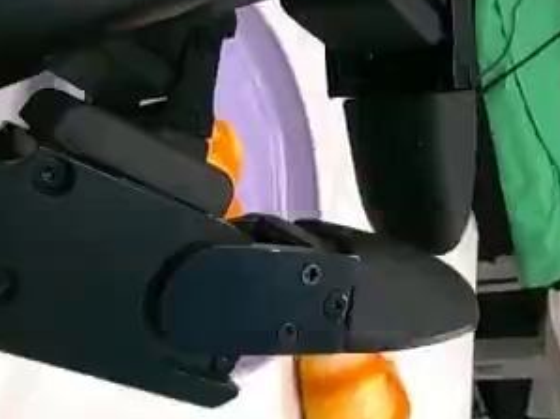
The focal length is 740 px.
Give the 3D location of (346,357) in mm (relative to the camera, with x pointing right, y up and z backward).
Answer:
(40, -87, -439)

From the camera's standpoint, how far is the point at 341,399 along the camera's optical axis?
16.82 inches

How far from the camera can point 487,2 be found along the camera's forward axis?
645 mm

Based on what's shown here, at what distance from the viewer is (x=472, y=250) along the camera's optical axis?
31.26 inches

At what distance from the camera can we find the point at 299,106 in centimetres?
43.3

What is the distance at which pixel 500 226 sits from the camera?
83.9 centimetres

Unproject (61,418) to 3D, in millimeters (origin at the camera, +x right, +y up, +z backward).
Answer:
(-78, -75, -284)

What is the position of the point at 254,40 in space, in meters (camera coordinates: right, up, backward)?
(-0.014, 0.095, -0.411)

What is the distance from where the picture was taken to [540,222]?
823mm

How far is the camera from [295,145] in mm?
435

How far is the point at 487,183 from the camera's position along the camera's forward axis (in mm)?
795

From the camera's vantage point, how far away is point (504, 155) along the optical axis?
755mm

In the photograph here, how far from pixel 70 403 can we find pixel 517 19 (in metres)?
0.631
